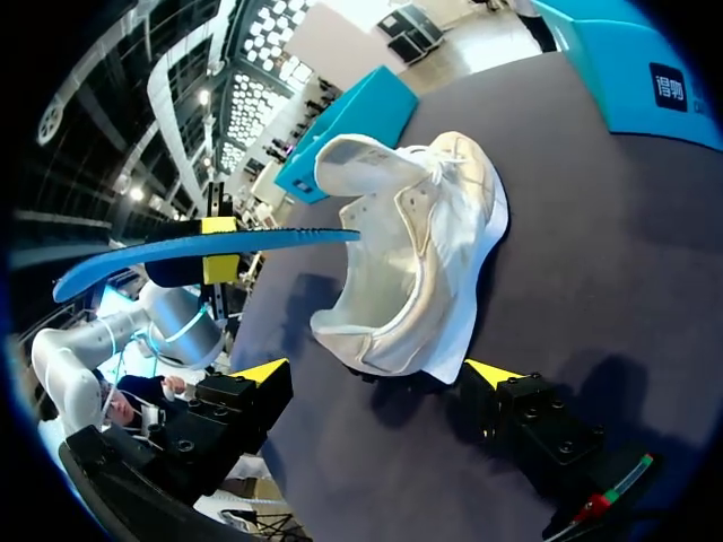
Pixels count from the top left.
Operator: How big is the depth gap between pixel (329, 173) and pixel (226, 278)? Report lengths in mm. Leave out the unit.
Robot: 27
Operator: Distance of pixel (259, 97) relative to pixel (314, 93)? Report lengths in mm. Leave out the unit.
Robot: 1694
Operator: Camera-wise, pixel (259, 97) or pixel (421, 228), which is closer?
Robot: pixel (421, 228)
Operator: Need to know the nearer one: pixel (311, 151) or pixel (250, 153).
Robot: pixel (311, 151)
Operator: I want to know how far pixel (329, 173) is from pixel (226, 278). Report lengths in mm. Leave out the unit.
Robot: 109
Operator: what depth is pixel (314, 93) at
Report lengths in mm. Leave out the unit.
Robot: 5285
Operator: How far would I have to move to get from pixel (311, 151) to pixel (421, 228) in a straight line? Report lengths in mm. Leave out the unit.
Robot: 386
